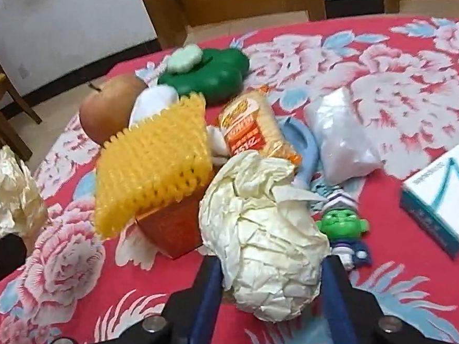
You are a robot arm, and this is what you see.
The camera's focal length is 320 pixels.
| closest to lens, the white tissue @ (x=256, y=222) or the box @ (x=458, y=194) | the white tissue |
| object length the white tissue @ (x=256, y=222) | 68 mm |
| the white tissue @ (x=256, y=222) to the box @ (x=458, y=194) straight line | 114 mm |
